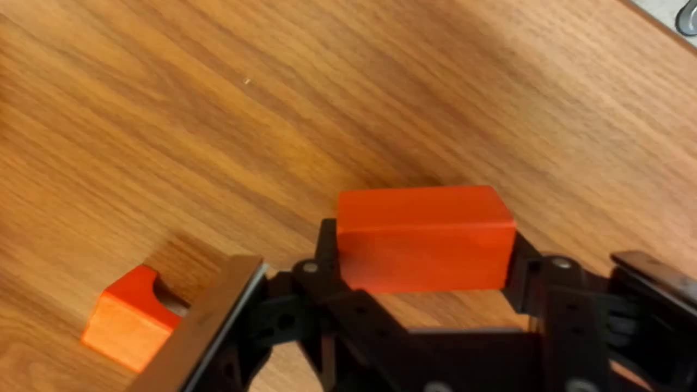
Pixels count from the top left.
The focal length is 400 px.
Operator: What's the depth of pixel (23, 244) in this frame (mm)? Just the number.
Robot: 202
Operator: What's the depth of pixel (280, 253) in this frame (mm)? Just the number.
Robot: 190
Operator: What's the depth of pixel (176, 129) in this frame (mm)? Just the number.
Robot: 180
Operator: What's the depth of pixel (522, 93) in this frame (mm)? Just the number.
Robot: 163
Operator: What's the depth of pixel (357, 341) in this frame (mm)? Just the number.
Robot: 84
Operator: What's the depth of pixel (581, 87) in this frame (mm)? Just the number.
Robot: 160
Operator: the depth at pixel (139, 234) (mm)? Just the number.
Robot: 195
